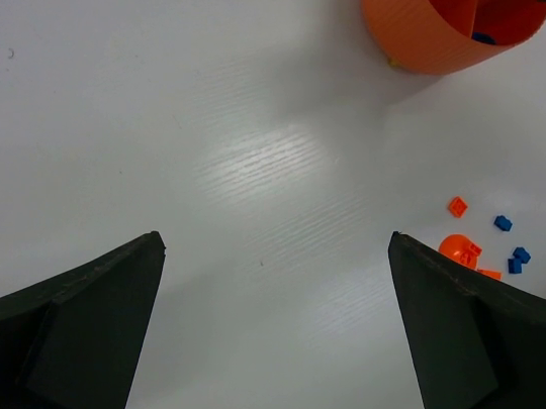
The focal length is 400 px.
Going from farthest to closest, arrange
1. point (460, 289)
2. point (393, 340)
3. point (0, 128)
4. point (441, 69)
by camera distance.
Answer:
point (393, 340), point (441, 69), point (0, 128), point (460, 289)

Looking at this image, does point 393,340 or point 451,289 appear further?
point 393,340

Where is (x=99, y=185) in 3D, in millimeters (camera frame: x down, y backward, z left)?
(-15, -305, 131)

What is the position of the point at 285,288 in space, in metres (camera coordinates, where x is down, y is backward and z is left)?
(0.072, -0.342, -0.011)

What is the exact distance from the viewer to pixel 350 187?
1.185ft

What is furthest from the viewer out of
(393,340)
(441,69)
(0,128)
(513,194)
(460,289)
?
(513,194)

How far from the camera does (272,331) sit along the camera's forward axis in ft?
1.107

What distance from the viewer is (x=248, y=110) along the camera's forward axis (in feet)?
1.108

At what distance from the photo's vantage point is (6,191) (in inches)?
11.37

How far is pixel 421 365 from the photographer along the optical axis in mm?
115

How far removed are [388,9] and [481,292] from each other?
0.297 m

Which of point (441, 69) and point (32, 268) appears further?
point (441, 69)

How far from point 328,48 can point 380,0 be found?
0.201 ft

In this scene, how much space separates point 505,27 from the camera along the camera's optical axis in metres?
0.342

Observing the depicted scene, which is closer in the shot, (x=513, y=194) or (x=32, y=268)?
(x=32, y=268)

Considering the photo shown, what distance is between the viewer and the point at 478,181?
1.315ft

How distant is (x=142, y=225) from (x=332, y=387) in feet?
0.704

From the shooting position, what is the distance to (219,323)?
0.326 meters

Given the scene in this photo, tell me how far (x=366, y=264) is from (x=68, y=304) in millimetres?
304

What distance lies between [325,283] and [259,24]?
0.771 feet

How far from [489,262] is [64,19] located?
17.51 inches

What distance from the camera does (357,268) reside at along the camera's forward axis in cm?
36.0

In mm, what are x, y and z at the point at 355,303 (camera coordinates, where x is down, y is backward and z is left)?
(90, -359, -75)
